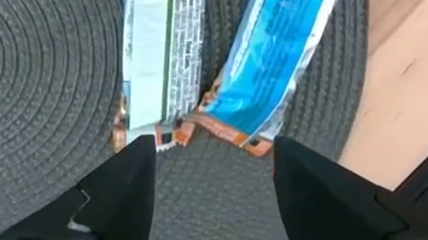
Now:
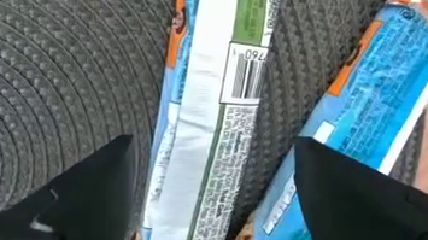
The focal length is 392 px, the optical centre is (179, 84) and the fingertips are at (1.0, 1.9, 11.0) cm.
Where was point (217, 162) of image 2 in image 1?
[176, 14]
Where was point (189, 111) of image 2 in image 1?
out of view
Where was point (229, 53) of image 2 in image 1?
out of view
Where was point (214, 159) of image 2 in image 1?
[173, 12]
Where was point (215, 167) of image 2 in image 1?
[175, 19]
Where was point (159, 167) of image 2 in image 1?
[127, 25]
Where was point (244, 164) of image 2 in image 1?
[202, 17]
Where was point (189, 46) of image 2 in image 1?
out of view
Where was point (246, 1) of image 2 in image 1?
out of view
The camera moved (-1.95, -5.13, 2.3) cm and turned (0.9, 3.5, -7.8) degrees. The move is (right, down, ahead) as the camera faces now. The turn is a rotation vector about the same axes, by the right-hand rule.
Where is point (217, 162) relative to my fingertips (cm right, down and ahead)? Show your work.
Same point in image 1: (176, 14)
Lens distortion: small
With the camera's turn undone = (176, 14) rotated by (-0.9, -3.5, 7.8) degrees = (161, 19)
Disparity in y = 19 - 162 = -143 px
Pixels from centre = 19 - 84 = -65 px
Depth = (focal length * move down - pixels from centre * move ahead) / disparity = (392 * (-5.13) - (-65) * 2.3) / (-143) = (-2010.96 - (-149.5)) / (-143) = -1861.46 / (-143) = 13.0 cm
Right of the camera = (x - centre x) * depth / focal length = (217 - 179) * 13.0 / 392 = 1.3 cm
Down from the camera = (y - centre y) * depth / focal length = (162 - 84) * 13.0 / 392 = 2.6 cm
Offset = (right, down, depth) - fingertips = (1.3, 2.6, 13.0) - (1.0, 1.9, 11.0) = (0.3, 0.7, 2.0) cm
Between the fingers? no
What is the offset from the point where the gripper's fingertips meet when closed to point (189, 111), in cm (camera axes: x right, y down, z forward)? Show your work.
Same point in image 1: out of view, so can't triangulate
Depth ≈ 12.3 cm
Right of the camera = (x - centre x) * depth / focal length = (189 - 179) * 12.3 / 392 = 0.3 cm
Down from the camera = (y - centre y) * depth / focal length = (111 - 84) * 12.3 / 392 = 0.8 cm
Offset = (right, down, depth) - fingertips = (0.3, 0.8, 12.3) - (1.0, 1.9, 11.0) = (-0.7, -1.1, 1.3) cm
Between the fingers? no
